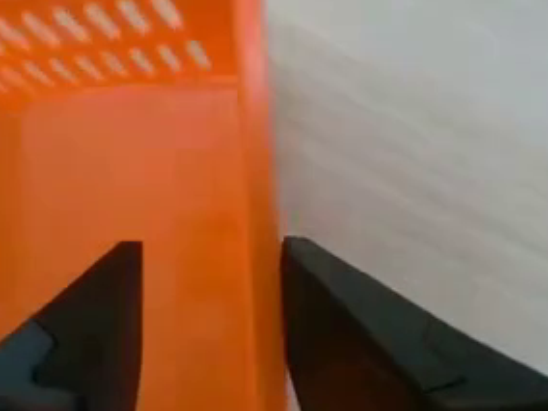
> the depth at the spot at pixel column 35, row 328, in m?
The camera is 0.068 m from the spot at pixel column 35, row 328.
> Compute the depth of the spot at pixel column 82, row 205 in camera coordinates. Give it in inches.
That's 6.6 in.
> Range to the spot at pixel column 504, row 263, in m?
The camera is 0.164 m from the spot at pixel column 504, row 263.
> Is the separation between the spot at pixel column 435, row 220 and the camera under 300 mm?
Yes
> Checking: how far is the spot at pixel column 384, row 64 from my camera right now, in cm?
Its depth is about 16.4 cm.
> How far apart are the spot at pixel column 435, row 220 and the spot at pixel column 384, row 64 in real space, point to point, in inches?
1.6 in
